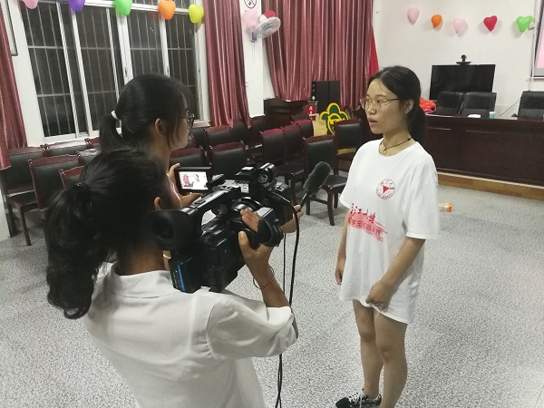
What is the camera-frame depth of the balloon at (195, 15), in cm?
546.0
